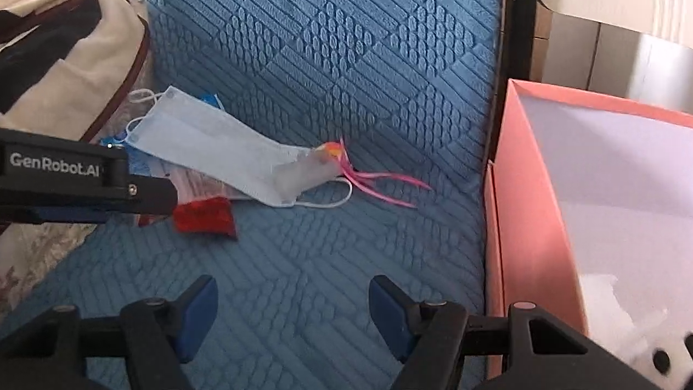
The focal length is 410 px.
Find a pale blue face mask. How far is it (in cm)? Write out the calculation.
Location: (226, 155)
Endpoints: (145, 115), (318, 186)
Span in pixels = √((318 − 145)² + (186 − 115)²) = 187 px
Real span ≈ 19.0 cm
Depth = focal length × real span / span in pixels = 410 × 19.0 / 187 = 41.7 cm
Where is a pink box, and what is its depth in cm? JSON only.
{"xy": [534, 265], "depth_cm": 19.2}
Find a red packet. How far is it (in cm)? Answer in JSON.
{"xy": [205, 218], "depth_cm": 35.5}
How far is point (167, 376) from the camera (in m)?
0.062
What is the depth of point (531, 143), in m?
0.226
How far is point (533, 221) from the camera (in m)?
0.206
